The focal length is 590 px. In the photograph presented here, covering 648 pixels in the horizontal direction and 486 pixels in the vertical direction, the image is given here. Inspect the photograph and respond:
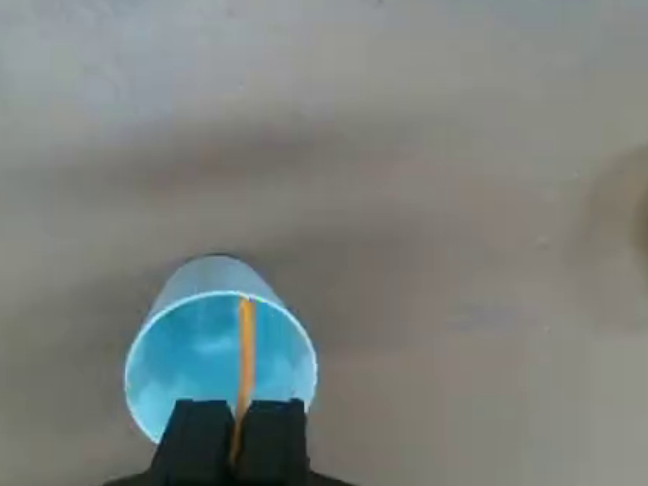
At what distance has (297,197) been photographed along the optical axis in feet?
1.00

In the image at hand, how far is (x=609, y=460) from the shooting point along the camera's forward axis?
0.40 metres

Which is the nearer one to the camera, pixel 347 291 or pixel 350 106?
pixel 350 106

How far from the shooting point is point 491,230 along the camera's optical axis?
33.4 cm

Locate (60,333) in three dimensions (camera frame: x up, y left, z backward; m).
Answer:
(-0.047, 0.136, -0.295)

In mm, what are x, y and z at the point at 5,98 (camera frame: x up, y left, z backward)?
(67, 146, -260)

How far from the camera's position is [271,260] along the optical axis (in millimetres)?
310

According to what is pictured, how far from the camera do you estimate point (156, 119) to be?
278 millimetres

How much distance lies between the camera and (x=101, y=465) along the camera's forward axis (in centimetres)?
32.0

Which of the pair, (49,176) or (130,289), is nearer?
(49,176)

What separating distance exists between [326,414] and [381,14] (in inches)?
8.61

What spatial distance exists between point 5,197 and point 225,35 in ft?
0.43

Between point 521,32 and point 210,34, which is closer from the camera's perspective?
point 210,34

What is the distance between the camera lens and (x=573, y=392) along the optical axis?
0.38 meters

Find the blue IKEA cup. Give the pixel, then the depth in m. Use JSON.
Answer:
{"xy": [220, 353], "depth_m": 0.309}

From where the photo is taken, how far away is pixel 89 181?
279 mm

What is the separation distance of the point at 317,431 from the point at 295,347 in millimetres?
106

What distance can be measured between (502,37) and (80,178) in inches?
8.71
